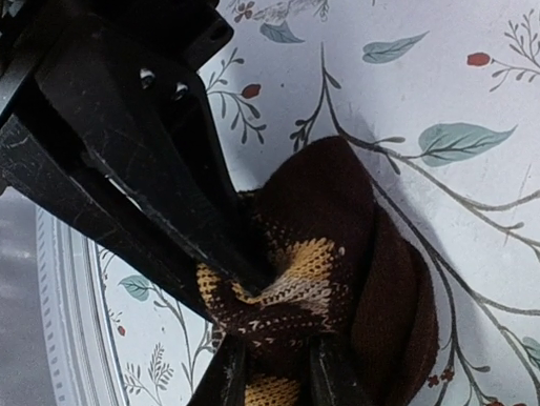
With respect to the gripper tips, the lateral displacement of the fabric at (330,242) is 0.5 inches right.
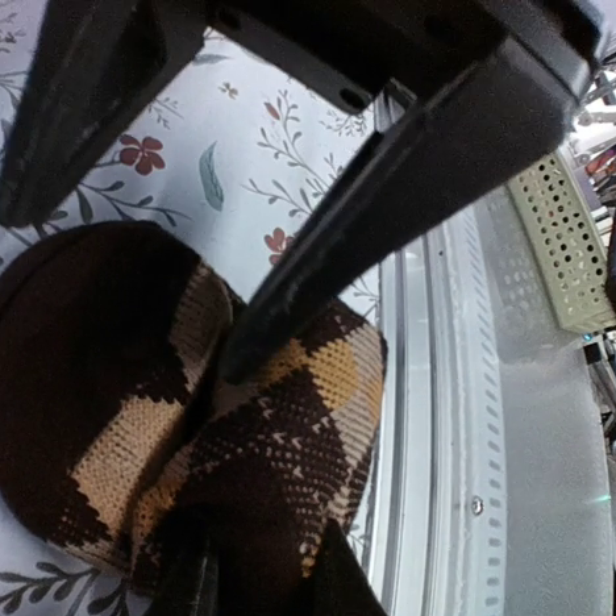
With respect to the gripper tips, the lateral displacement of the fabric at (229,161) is 0.6 inches left.
